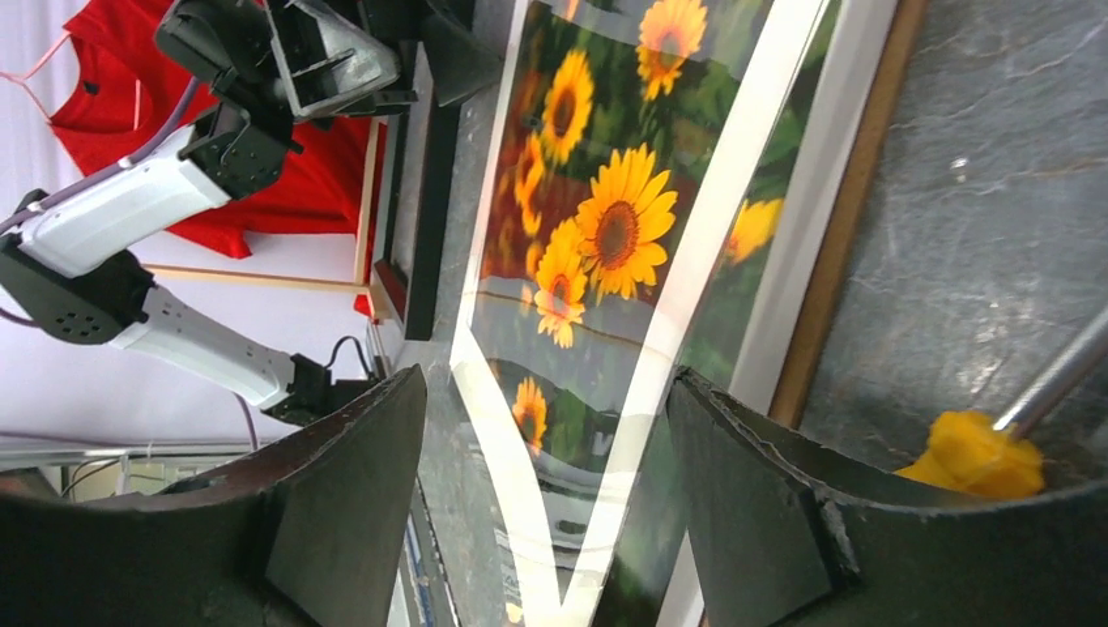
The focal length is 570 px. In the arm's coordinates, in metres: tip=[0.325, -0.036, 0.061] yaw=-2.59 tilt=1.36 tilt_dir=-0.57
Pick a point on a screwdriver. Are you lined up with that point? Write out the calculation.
Screwdriver: pixel (979, 460)
Going straight down, the gripper lands at: (708, 384)
Offset right in the picture ≈ 0.081 m
Offset up in the picture ≈ -0.018 m
Picture right, in the arm's axes = (cos(yaw), sin(yaw)) = (cos(-2.59), sin(-2.59)) = (-0.852, -0.524)
Picture up, in the arm's axes = (-sin(yaw), cos(yaw)) = (0.524, -0.852)
Move = offset right · picture right + offset up · picture up = 0.081 · (-0.852, -0.524) + (-0.018) · (0.524, -0.852) = (-0.078, -0.027) m
Target = tip + move = (0.325, -0.036) + (-0.078, -0.027) = (0.247, -0.063) m
Distance to move = √((-0.078)² + (-0.027)²) = 0.083 m
Lined up (within 0.02 m)? 0.083 ≥ 0.02, so no
